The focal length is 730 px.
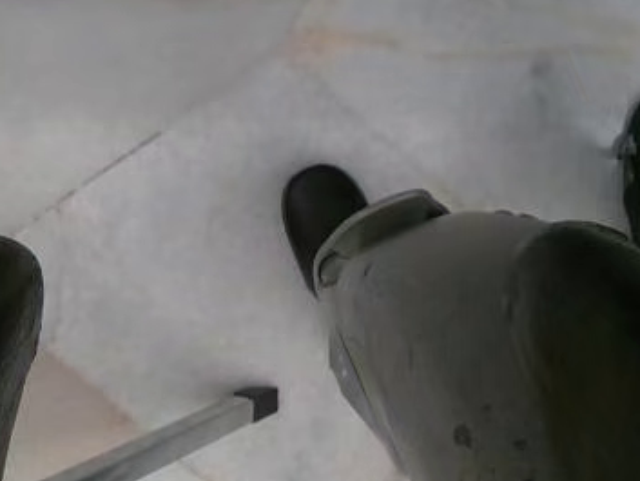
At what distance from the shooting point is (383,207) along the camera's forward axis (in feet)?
0.994

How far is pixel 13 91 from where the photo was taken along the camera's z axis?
1.827 feet

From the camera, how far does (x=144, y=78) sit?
568 mm

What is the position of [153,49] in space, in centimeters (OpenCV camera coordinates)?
(-13.3, -15.2, 56.6)

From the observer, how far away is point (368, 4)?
0.581m

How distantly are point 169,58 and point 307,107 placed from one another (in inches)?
4.59

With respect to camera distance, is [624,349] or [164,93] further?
[164,93]

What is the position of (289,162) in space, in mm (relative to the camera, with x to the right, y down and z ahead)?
(-26, -63, 588)

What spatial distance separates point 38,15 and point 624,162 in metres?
0.480

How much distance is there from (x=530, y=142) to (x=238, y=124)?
0.765 ft

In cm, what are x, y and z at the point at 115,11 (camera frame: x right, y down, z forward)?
(-16.2, -18.2, 55.9)

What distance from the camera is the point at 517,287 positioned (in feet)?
0.338

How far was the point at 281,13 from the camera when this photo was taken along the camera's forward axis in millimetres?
574

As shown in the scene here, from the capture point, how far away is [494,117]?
1.968 ft

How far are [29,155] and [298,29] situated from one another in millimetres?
238

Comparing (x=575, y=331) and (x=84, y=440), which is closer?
(x=575, y=331)

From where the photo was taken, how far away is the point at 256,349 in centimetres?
59.9

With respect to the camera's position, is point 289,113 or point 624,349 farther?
point 289,113

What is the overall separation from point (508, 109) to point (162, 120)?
276 millimetres

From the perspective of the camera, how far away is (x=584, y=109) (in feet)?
1.985

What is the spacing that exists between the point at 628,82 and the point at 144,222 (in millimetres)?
400
